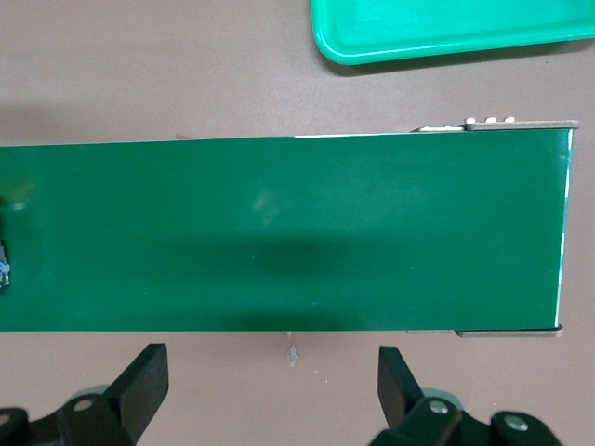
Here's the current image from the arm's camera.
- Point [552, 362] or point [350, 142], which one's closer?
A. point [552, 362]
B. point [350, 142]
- B
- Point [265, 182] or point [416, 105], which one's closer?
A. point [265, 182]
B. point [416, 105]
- A
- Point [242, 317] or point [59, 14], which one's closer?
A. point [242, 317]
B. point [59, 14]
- A
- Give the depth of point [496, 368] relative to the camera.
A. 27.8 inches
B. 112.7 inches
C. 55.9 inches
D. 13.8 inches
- D
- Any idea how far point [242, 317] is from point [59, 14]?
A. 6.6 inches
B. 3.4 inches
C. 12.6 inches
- C
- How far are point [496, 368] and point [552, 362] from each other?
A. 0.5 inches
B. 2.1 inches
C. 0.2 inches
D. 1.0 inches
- B
